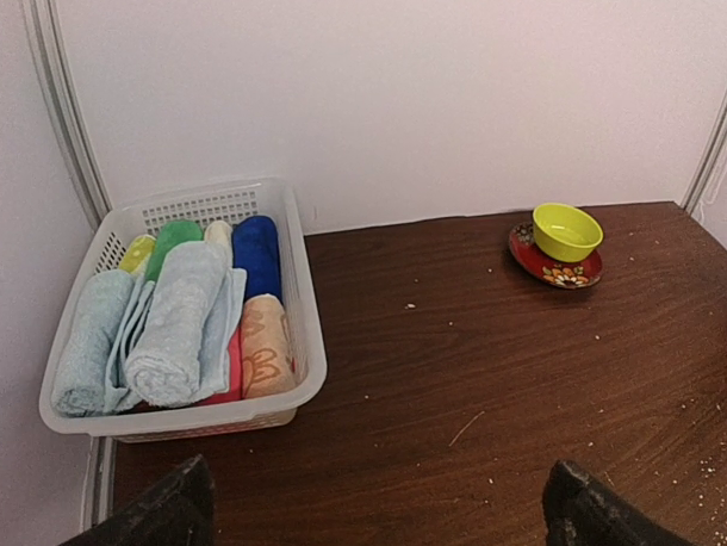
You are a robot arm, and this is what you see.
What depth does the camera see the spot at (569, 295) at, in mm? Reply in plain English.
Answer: The distance between the lens and the spot at (569, 295) is 516 mm.
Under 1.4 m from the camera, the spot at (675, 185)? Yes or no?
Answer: yes
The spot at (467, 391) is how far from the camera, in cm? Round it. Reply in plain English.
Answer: The distance between the lens and the spot at (467, 391) is 41 cm.
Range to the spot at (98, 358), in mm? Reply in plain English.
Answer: Along the camera's viewing axis, the spot at (98, 358) is 290 mm out.
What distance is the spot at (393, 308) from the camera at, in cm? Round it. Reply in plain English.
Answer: The camera sees the spot at (393, 308) at a depth of 50 cm.
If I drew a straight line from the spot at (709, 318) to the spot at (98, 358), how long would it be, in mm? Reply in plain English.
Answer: In the real scene, the spot at (709, 318) and the spot at (98, 358) are separated by 806 mm, point to point.
